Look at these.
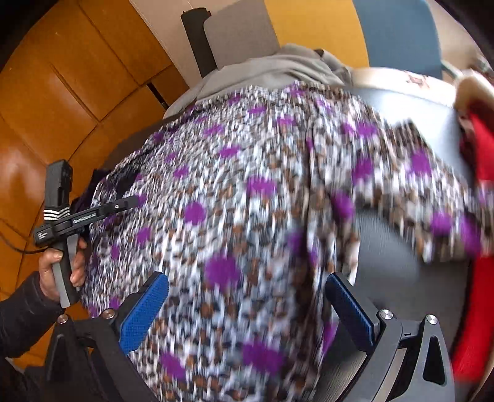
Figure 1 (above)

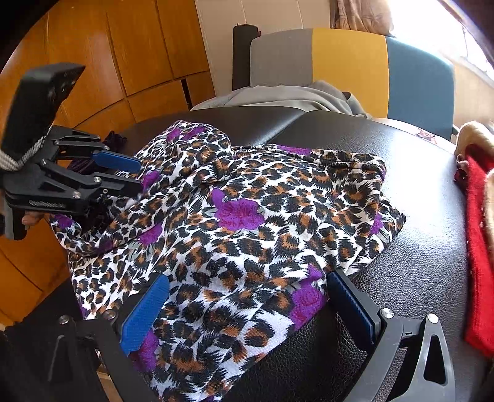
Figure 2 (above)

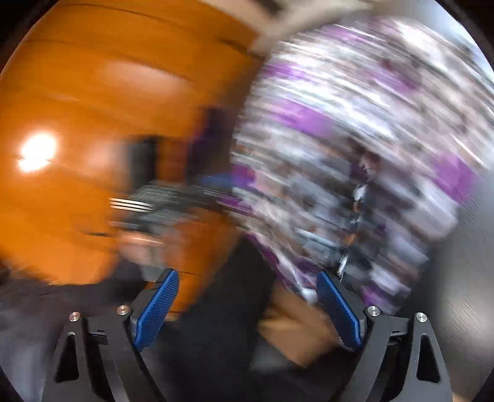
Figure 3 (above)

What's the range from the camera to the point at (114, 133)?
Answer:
The distance between the lens and the point at (114, 133) is 31.1 in.
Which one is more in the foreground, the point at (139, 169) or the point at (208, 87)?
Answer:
Out of the point at (139, 169) and the point at (208, 87), closest to the camera is the point at (139, 169).
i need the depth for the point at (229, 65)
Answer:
From the viewpoint of this photo, the point at (229, 65) is 36.9 in away.
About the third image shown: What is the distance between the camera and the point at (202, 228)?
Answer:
The point at (202, 228) appears at a camera distance of 41.3 in.
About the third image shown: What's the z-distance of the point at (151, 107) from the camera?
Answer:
The depth at the point at (151, 107) is 33.0 in.
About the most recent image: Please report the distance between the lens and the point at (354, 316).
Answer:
Relative to the camera, the point at (354, 316) sits at a depth of 2.5 in.
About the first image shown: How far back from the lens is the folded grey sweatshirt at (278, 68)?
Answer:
The folded grey sweatshirt at (278, 68) sits 20.4 in from the camera.
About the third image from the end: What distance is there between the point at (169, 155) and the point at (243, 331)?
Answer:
The segment joining the point at (169, 155) and the point at (243, 331) has a length of 12.3 in.
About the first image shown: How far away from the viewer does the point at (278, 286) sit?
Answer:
From the lens, the point at (278, 286) is about 5.5 in away.
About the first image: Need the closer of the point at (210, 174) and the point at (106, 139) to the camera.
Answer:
Measured from the camera, the closer of the point at (210, 174) and the point at (106, 139) is the point at (210, 174).
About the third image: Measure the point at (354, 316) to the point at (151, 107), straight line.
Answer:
The distance separating the point at (354, 316) and the point at (151, 107) is roughly 45.6 in.
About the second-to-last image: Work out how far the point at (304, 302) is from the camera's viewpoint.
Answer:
The depth of the point at (304, 302) is 4.2 in.
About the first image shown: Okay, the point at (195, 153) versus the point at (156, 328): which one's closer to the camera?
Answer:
For the point at (195, 153) versus the point at (156, 328), closer to the camera is the point at (156, 328).
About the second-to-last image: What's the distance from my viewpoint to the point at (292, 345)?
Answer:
As far as I can tell, the point at (292, 345) is 3.8 in from the camera.
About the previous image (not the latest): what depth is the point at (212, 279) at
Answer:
The distance between the lens and the point at (212, 279) is 4.8 in.
